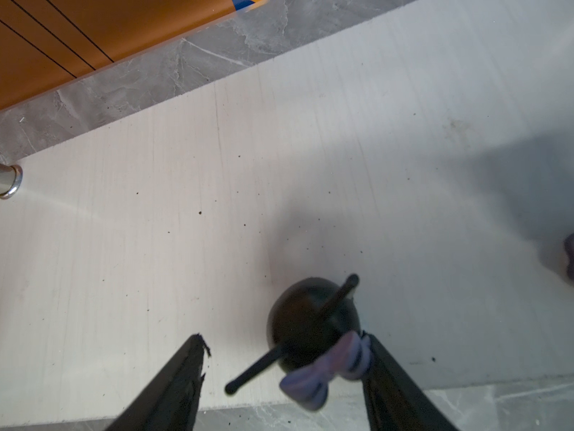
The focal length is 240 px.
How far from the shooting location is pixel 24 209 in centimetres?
20.1

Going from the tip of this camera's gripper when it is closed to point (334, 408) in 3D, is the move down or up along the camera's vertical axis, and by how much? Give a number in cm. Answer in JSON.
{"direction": "down", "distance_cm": 7.8}

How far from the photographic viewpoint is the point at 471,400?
0.157 metres

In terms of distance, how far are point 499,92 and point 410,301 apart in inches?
4.45

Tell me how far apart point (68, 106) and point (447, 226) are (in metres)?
0.457

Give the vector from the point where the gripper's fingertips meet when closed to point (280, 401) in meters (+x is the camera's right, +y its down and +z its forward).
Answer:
(0.000, 0.039, 0.027)

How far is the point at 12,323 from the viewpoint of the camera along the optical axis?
17.7 centimetres

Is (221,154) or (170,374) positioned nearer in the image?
(170,374)

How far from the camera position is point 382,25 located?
15.4cm

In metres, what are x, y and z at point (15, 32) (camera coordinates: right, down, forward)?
(-0.353, -0.223, 0.297)

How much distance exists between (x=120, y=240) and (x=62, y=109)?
0.295m

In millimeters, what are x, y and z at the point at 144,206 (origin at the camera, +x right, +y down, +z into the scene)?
(-102, -6, 170)

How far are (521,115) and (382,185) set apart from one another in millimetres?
74

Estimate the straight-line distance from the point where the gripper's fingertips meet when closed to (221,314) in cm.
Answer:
5.6

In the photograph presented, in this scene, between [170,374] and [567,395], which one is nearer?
[170,374]

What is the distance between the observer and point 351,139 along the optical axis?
0.143m

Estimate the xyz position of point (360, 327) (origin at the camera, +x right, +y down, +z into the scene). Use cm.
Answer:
(3.3, 4.6, 11.0)

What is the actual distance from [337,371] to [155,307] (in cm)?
12.2

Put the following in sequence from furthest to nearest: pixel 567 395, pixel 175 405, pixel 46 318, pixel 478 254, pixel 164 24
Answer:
pixel 164 24
pixel 46 318
pixel 567 395
pixel 478 254
pixel 175 405

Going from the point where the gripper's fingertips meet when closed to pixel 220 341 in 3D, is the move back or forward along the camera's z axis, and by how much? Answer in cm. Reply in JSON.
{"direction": "forward", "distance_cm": 4.1}

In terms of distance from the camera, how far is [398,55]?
0.147m

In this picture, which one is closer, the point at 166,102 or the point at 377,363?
the point at 377,363

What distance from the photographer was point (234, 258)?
14.5 centimetres

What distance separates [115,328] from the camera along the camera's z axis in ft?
0.506

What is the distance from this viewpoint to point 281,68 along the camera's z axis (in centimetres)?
16.6

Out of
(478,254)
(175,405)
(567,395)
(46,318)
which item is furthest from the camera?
(46,318)

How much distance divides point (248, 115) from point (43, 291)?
0.194 meters
